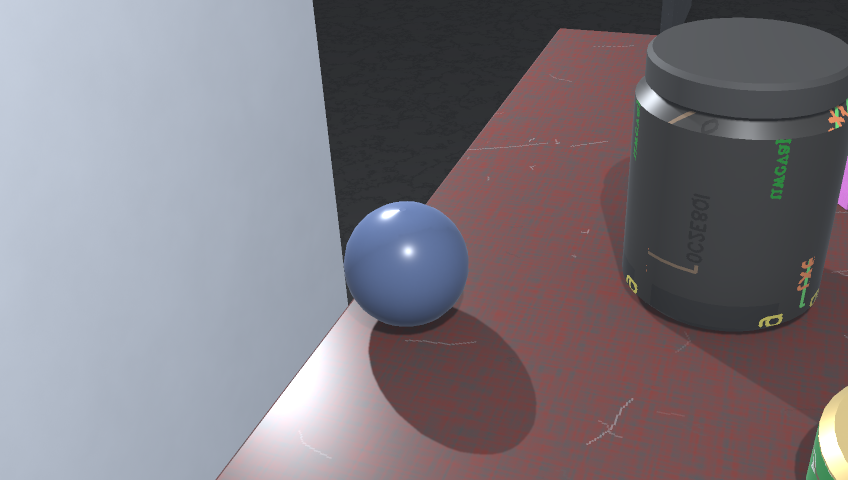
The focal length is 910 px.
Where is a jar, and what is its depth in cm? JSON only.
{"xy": [735, 170], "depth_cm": 34.5}
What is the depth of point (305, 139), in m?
0.850
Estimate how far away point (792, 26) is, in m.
0.382
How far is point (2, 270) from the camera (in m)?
0.527
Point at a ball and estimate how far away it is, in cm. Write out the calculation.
Position in the image: (406, 264)
Edges: (362, 220), (450, 308)
Size in the image = √((450 - 362)² + (308 - 220)²) = 124 px
True size ≈ 5.3 cm
Distance from the camera = focal length × true size / size in the image = 910 × 5.3 / 124 = 38.9 cm
